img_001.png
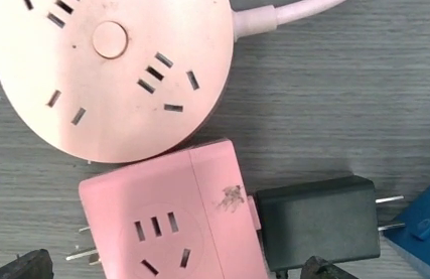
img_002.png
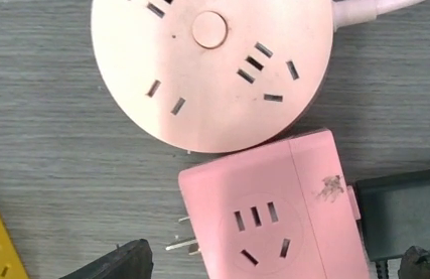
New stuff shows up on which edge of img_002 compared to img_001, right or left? left
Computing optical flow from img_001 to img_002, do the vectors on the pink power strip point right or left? right
